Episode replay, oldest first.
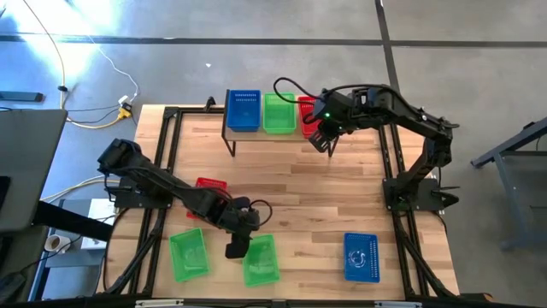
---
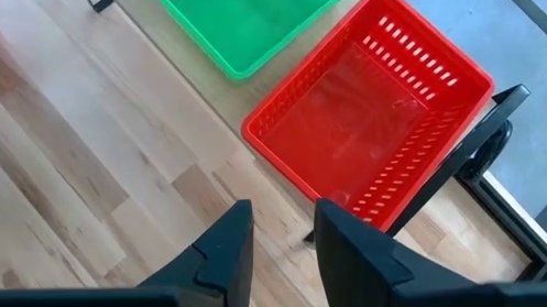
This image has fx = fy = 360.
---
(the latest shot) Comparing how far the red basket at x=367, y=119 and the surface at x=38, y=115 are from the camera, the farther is the surface at x=38, y=115.
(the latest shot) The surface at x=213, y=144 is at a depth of 44 cm.
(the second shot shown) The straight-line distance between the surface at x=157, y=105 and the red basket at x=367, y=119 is 26 cm.
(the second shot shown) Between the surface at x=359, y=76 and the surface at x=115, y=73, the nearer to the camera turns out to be the surface at x=359, y=76.
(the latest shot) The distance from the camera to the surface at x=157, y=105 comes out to 43 cm.
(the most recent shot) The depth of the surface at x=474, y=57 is 156 cm.
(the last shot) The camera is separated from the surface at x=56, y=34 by 43 cm.
